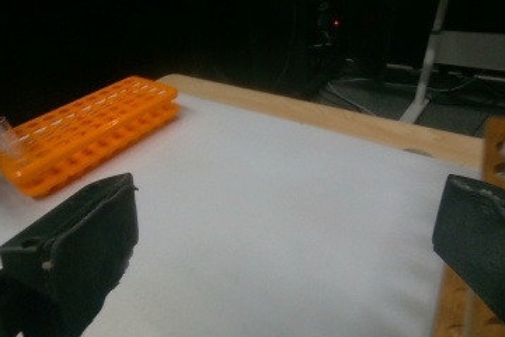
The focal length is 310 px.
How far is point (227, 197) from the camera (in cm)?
33.5
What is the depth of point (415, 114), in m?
1.52
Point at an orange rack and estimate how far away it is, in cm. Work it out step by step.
Position in the image: (73, 136)
Opposite edges: (2, 173), (176, 96)
Span in pixels = sqrt((176 - 2)^2 + (173 - 96)^2) = 190 px
Real span ≈ 23.4 cm
Distance = focal length * real span / span in pixels = 310 * 23.4 / 190 = 38.2 cm
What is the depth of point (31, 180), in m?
0.35
